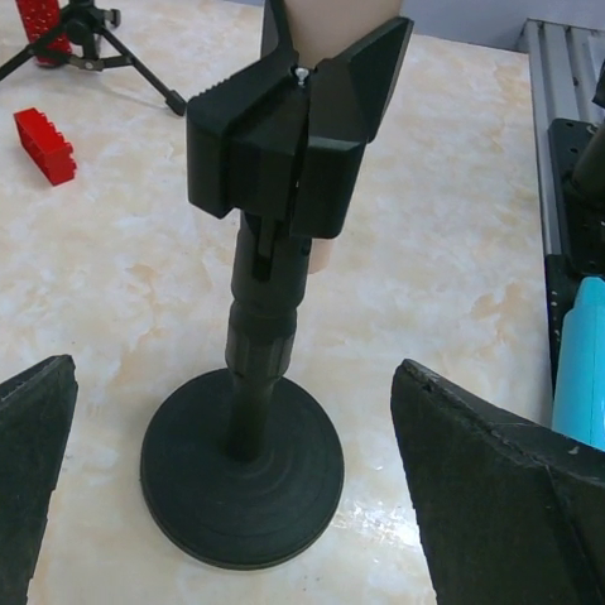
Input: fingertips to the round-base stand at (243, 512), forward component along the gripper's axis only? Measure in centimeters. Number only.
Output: 1.6
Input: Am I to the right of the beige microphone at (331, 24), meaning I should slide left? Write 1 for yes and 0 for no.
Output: 0
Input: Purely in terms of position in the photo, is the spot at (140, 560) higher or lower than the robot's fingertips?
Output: lower
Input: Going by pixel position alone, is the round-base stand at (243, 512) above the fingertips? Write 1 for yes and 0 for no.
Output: 0
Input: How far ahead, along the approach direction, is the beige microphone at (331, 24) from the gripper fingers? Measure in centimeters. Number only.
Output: 6.3
